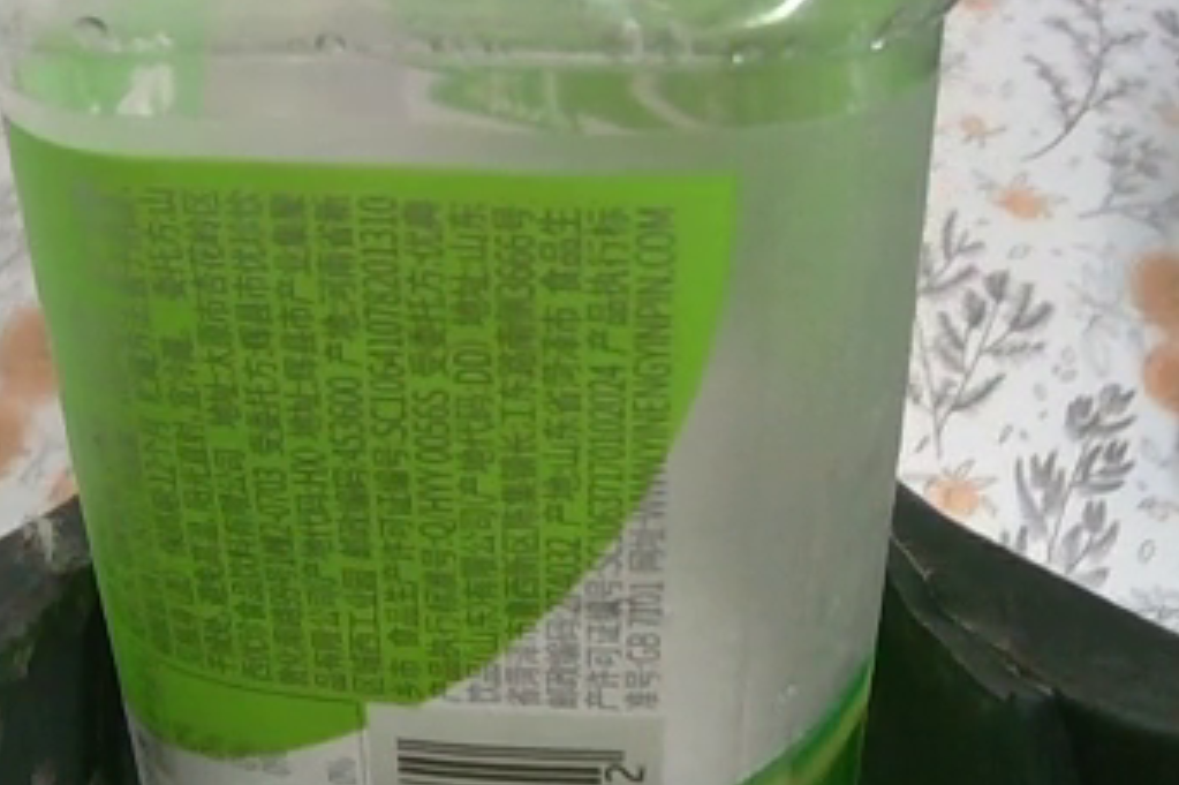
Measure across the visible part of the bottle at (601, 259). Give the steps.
Actual span ~ 4.9 cm
Edges: (36, 259), (914, 259)
Span in the image = 914 - 36 = 878 px
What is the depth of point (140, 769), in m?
0.094
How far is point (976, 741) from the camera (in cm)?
7.8
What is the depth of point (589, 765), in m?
0.080
